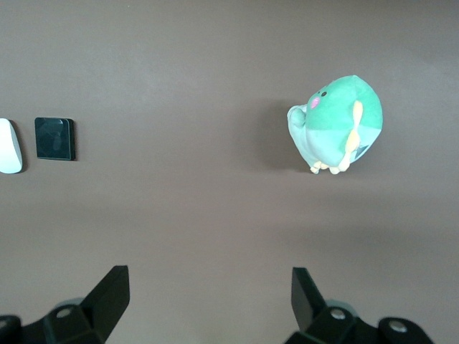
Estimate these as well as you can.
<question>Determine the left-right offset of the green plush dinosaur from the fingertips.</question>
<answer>149 millimetres right</answer>
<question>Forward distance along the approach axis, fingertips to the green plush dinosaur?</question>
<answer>214 millimetres</answer>
